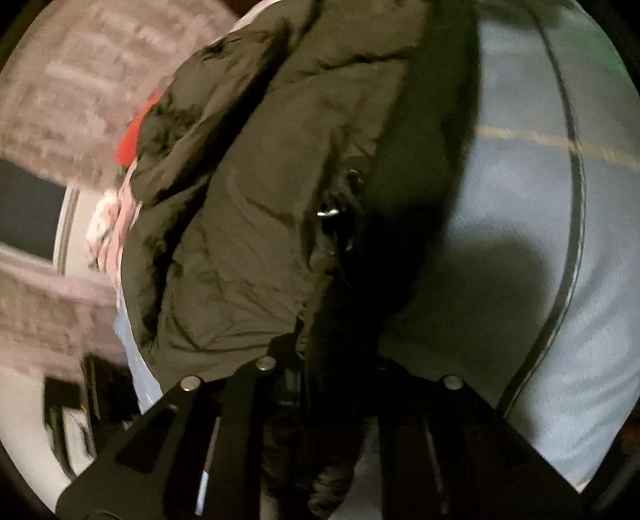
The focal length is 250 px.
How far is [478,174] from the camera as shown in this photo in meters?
0.090

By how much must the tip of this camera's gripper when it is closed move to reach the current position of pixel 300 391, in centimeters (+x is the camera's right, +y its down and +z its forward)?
(-0.6, 0.7, -6.4)

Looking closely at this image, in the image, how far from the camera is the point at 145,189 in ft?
0.631

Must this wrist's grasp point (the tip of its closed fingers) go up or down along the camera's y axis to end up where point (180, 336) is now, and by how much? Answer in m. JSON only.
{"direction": "down", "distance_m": 0.029}

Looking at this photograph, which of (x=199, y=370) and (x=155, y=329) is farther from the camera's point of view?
(x=155, y=329)

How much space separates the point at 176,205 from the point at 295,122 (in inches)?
5.50

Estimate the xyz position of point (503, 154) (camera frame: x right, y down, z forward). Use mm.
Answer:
(83, -45, 82)

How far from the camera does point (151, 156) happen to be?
0.217 m

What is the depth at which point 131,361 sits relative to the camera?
450 millimetres

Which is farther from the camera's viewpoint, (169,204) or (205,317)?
(169,204)

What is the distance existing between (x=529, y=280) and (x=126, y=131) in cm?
169.4

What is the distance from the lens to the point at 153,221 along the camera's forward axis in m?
0.187

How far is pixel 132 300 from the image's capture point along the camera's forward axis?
200mm

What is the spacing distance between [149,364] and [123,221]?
100.8cm

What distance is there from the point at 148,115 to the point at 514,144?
0.401m

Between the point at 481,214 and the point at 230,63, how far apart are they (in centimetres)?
28.6

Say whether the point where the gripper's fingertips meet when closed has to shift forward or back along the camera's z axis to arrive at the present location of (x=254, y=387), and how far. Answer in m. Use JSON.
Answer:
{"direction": "back", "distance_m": 0.066}

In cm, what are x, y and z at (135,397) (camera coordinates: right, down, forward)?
(-127.3, 98.3, 110.7)

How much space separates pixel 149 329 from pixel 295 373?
211 millimetres

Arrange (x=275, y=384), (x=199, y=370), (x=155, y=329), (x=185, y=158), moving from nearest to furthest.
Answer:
(x=275, y=384) → (x=199, y=370) → (x=185, y=158) → (x=155, y=329)

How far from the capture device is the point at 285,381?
0.070m

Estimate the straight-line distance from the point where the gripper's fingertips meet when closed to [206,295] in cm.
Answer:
7.8

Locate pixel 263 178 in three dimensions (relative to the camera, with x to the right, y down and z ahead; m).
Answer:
(-0.033, -0.044, 0.135)

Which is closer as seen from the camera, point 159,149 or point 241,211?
point 241,211

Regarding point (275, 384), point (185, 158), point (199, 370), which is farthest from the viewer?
point (185, 158)

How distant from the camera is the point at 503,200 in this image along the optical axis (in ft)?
0.264

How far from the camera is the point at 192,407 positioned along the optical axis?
0.173 ft
